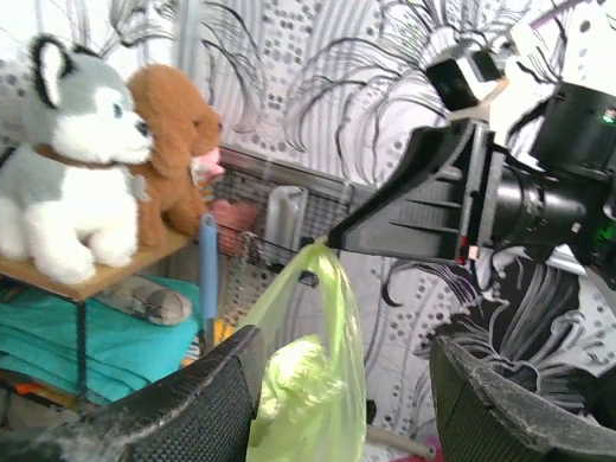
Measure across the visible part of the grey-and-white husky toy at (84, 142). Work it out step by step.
Real span ≈ 23.0 cm
Edge pixels: (47, 275), (107, 65)
Apparent span = √((107 − 47)² + (275 − 65)²) = 218 px
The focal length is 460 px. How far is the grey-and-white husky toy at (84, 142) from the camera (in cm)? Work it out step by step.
Depth = focal length × real span ÷ apparent span = 460 × 23.0 ÷ 218 = 48.5 cm
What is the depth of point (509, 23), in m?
0.679
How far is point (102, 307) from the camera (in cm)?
64.4
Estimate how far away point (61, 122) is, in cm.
43.7
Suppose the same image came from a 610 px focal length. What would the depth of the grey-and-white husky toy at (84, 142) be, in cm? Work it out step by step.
Depth = focal length × real span ÷ apparent span = 610 × 23.0 ÷ 218 = 64.4 cm
